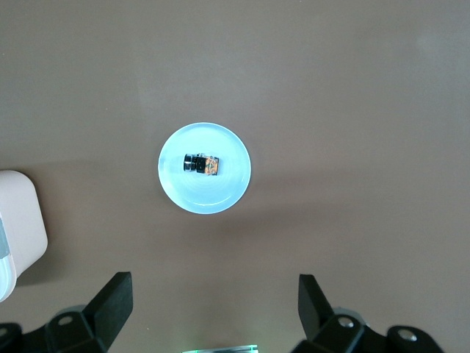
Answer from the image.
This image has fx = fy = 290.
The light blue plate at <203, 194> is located 43.7 cm from the end effector's fingertips.
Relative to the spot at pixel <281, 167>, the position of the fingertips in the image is lower.
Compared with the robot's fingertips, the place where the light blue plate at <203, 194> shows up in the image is higher.
